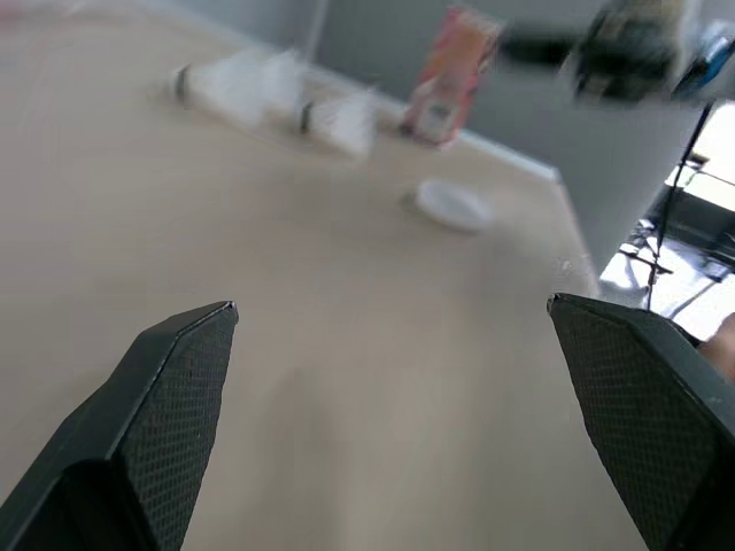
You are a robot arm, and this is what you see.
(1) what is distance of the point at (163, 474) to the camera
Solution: 0.064 m.
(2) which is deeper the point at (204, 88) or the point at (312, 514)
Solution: The point at (204, 88).
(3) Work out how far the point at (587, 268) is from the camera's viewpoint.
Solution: 0.383 m.
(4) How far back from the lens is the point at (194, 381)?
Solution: 0.076 m.
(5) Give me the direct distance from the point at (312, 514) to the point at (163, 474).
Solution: 0.070 m.
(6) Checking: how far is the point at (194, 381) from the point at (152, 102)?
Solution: 0.344 m.
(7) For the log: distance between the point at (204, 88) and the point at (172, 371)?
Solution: 0.350 m.
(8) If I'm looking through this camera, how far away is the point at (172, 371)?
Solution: 0.070 m.
